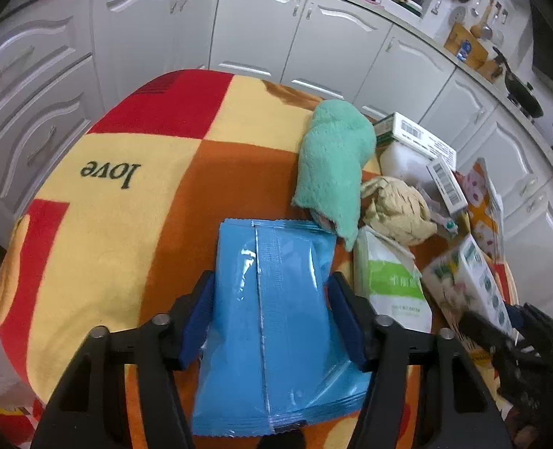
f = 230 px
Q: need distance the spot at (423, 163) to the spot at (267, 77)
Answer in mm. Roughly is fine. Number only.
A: 1268
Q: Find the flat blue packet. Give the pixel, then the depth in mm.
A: (275, 312), 98 millimeters
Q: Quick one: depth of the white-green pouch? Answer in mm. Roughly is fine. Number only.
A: 121
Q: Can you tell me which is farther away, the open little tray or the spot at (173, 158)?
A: Can't see any open little tray
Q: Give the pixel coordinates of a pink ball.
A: Pink ball not visible
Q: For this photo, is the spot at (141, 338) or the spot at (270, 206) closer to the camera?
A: spot at (141, 338)
